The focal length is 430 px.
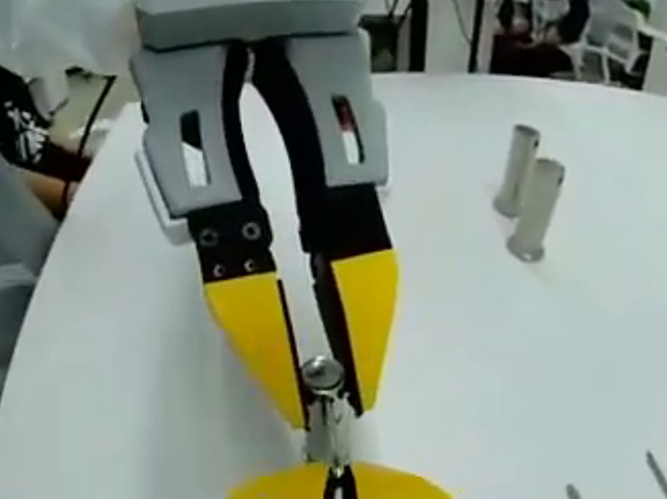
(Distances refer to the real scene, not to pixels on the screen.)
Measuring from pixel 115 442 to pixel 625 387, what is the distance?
0.252 m

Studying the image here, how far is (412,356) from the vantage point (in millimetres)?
202

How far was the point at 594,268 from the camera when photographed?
0.832 feet

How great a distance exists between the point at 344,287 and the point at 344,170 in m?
0.037

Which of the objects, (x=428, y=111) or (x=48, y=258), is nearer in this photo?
(x=48, y=258)

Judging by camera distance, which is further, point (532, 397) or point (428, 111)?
point (428, 111)

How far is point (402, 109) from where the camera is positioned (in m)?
0.455

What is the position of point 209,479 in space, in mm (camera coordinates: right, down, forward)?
(-50, 92, 152)

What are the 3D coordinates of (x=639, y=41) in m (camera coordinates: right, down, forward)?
(2.459, -1.701, 2.534)

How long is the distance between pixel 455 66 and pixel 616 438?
82.88 inches

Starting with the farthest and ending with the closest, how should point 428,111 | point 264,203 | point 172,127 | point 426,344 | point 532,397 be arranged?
point 428,111 > point 264,203 > point 426,344 > point 532,397 > point 172,127

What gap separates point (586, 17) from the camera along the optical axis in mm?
1779

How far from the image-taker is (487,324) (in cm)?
21.9

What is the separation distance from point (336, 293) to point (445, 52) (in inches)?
83.59

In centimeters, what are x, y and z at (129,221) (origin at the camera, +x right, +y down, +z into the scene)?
(-14.9, -2.2, 29.2)

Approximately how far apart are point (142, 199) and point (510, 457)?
30.4 cm

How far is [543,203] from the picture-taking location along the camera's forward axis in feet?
0.779

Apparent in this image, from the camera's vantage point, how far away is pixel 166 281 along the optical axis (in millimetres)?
244

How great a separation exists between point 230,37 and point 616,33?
3.496 metres

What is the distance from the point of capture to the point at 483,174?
343 millimetres

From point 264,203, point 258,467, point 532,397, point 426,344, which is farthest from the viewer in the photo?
point 264,203

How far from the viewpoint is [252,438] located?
0.168 m

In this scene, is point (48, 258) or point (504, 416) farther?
point (48, 258)
